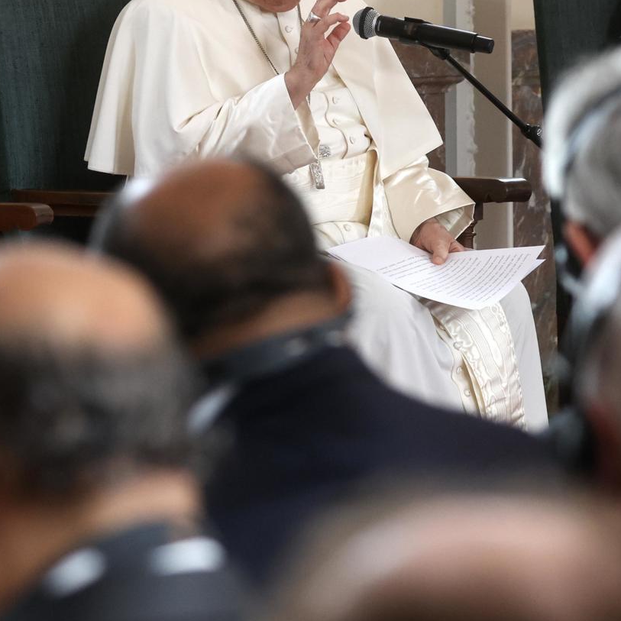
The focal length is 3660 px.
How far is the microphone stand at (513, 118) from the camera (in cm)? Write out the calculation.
Edge pixels: (433, 47), (542, 142)
Real size parallel to the image plane: about 33.8 cm
Apparent size = sqrt((542 - 433)^2 + (142 - 47)^2) = 145 px
Depth = focal length * real size / apparent size = 3660 * 33.8 / 145 = 853.2 cm
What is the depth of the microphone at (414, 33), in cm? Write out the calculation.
Edge pixels: (352, 20), (493, 40)
Real size parallel to the image plane: about 31.7 cm
Apparent size = sqrt((493 - 352)^2 + (40 - 20)^2) = 142 px
Depth = focal length * real size / apparent size = 3660 * 31.7 / 142 = 817.1 cm
